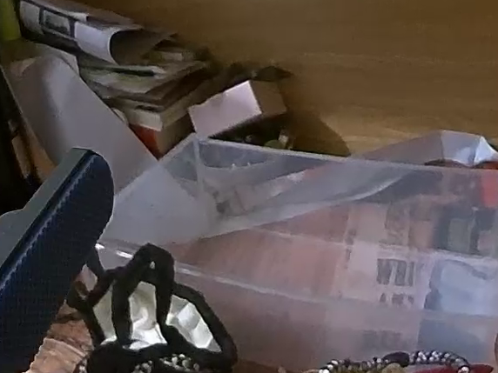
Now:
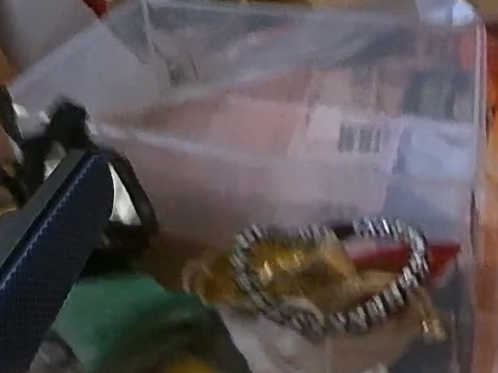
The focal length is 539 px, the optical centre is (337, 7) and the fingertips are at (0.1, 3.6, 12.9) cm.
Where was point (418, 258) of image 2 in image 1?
out of view
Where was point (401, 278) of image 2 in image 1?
out of view
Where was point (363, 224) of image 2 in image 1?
[417, 355]
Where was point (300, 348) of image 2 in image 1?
out of view
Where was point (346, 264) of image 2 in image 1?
out of view
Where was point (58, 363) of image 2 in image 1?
out of view
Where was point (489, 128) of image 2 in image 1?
out of view
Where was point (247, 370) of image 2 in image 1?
out of view
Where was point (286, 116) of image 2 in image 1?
[328, 251]
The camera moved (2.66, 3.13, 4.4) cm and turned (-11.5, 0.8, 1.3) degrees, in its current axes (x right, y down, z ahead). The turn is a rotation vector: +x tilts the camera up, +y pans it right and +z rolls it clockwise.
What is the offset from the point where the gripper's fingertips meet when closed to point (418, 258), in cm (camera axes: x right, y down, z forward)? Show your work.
Same point in image 1: out of view, so can't triangulate
Depth ≈ 16.5 cm
Right of the camera ≈ 2.7 cm
Down from the camera ≈ 8.4 cm
From the fingertips = (right, down, depth) - fingertips = (2.7, 8.4, 16.5) - (0.1, 3.6, 12.9) = (2.6, 4.8, 3.6) cm
Would the fingertips close on that exact spot? no
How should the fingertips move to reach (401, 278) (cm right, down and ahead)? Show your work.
Same point in image 1: out of view, so can't triangulate
Depth ≈ 15.9 cm
Right of the camera ≈ 2.1 cm
Down from the camera ≈ 8.9 cm
From the fingertips = (right, down, depth) - fingertips = (2.1, 8.9, 15.9) - (0.1, 3.6, 12.9) = (2.0, 5.3, 3.0) cm
Would the fingertips close on that exact spot? no
